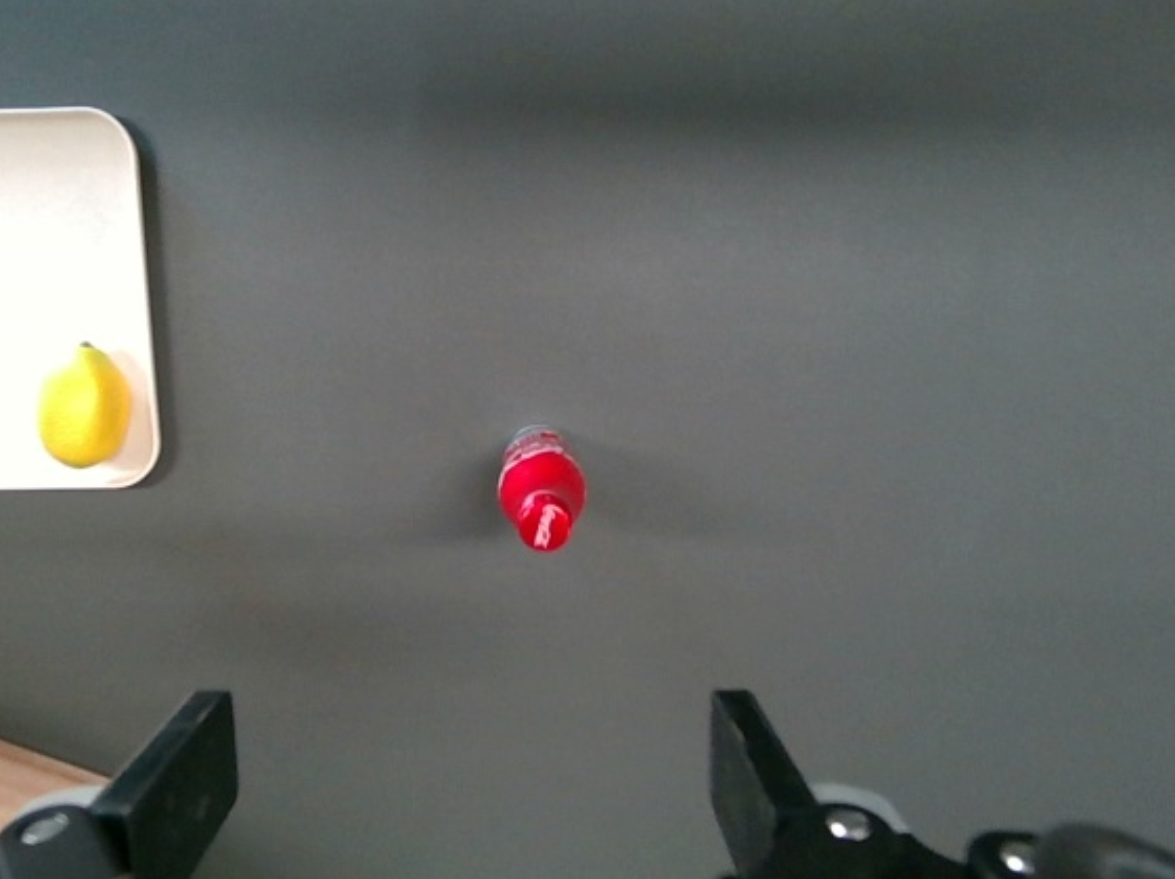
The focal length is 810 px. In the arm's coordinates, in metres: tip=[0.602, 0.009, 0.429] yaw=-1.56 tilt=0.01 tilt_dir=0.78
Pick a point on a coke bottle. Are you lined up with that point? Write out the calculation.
Coke bottle: pixel (541, 492)
Where the gripper would land: (509, 431)
Error right in the picture ≈ 0.019 m
Error up in the picture ≈ -0.012 m
Picture right, in the arm's axes = (cos(yaw), sin(yaw)) = (cos(-1.56), sin(-1.56)) = (0.011, -1.000)
Picture up, in the arm's axes = (-sin(yaw), cos(yaw)) = (1.000, 0.011)
Move = error right × picture right + error up × picture up = 0.019 × (0.011, -1.000) + (-0.012) × (1.000, 0.011) = (-0.012, -0.019) m
Target = tip + move = (0.602, 0.009) + (-0.012, -0.019) = (0.590, -0.010) m
Length of the move = √((-0.012)² + (-0.019)²) = 0.022 m
Lined up (within 0.02 m)? 0.022 ≥ 0.02, so no
